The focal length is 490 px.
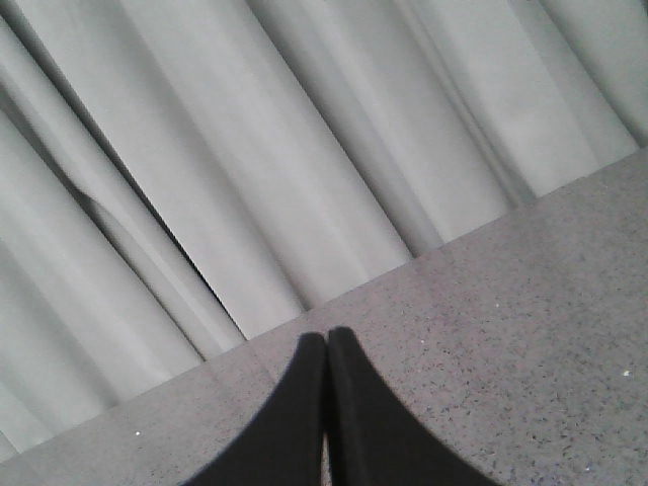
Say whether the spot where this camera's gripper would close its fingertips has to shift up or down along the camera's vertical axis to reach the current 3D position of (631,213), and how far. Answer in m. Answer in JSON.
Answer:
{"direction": "up", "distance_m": 0.049}

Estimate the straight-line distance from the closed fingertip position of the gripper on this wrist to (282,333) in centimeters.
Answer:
54.7

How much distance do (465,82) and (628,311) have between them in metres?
0.34

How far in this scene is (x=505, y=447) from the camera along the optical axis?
0.30m

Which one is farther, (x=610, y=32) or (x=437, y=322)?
(x=610, y=32)

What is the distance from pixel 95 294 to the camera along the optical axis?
2.334ft

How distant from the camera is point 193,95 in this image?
25.34 inches

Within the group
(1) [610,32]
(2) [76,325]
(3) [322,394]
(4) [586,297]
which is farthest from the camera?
(2) [76,325]

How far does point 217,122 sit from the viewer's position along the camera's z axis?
0.65 meters

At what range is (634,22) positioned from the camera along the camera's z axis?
55.0 centimetres

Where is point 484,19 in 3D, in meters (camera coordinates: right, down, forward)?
(0.175, -0.237, 0.558)

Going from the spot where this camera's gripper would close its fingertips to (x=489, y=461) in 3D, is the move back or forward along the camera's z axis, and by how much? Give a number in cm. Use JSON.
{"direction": "forward", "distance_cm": 17.7}

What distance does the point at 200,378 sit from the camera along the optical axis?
66.6 cm

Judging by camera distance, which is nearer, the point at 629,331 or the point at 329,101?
the point at 629,331

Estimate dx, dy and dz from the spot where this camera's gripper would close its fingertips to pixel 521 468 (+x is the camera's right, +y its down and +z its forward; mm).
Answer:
(107, 99, 161)

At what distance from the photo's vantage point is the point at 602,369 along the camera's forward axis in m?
0.31

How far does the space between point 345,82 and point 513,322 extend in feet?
1.15

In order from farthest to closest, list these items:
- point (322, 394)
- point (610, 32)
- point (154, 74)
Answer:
point (154, 74) → point (610, 32) → point (322, 394)

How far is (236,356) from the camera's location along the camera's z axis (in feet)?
2.19

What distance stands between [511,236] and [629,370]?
25.9 centimetres

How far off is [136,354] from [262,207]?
0.30 meters

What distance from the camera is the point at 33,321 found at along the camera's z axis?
2.429 feet

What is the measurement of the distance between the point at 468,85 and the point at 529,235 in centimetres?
19.5

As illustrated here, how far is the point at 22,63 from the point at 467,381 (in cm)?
63.6

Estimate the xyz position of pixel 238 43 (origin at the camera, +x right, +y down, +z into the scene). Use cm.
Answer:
(-10.5, -22.3, 58.7)

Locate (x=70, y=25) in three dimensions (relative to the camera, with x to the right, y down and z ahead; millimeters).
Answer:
(-309, -248, 601)

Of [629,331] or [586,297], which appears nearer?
[629,331]
